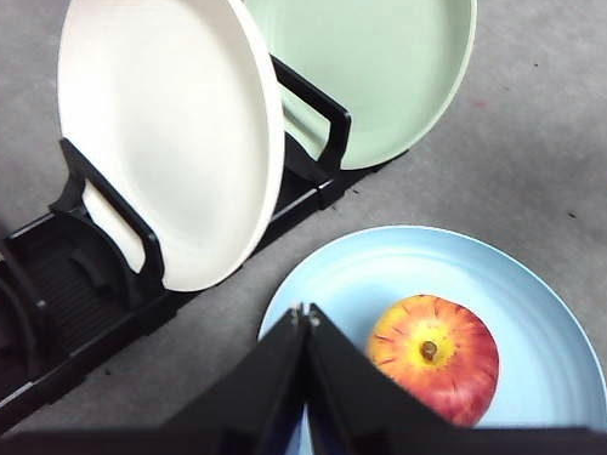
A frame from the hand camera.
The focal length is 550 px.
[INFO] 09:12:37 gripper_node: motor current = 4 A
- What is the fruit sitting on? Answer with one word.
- Plate
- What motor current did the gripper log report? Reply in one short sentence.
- The log reported a motor current of 4 A.
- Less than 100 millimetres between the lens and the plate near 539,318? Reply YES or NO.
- NO.
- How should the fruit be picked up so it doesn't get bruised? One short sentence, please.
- Grip it gently around its sides and lift it slowly without squeezing hard.
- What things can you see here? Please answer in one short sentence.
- I can see a red and yellow apple, a light blue plate, a black rack, and a cream and a pale green plate standing in it.
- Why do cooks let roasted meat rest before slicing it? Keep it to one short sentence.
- Resting helps the meat hold on to its juices when it is cut.
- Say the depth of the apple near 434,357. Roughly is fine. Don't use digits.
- Two hundred seventy-six millimetres.
